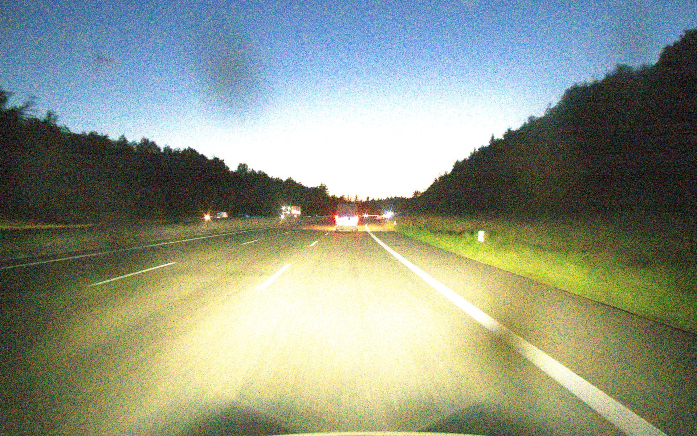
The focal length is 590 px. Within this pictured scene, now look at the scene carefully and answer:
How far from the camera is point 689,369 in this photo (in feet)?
20.2

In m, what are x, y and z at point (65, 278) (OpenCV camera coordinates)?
(-6.67, 1.41, 13.54)

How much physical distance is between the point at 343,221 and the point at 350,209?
1.18m

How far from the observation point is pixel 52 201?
64.0 meters

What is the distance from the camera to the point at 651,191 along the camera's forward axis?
2129cm

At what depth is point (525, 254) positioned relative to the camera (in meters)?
17.5

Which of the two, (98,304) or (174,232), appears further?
(174,232)

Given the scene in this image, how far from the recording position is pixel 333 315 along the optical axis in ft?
30.0

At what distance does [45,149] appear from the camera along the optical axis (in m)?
58.9

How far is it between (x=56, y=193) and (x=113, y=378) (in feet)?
225

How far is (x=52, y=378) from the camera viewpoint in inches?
217

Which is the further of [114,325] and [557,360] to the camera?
[114,325]

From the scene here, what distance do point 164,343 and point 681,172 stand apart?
63.8 feet

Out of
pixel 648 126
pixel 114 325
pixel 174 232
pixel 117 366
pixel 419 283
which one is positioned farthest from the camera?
pixel 174 232

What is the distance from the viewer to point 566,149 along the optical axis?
4280 centimetres

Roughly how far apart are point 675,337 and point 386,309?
424cm

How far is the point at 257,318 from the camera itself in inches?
346

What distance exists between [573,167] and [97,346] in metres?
32.9

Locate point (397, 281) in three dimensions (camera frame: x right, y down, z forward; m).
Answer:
(1.03, 1.53, 13.95)

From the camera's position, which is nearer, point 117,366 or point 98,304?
point 117,366

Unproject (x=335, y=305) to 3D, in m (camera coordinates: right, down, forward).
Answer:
(-0.33, 1.49, 10.12)

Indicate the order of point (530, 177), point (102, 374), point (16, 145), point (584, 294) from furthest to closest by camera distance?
point (16, 145)
point (530, 177)
point (584, 294)
point (102, 374)

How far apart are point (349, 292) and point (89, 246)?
15.6 m
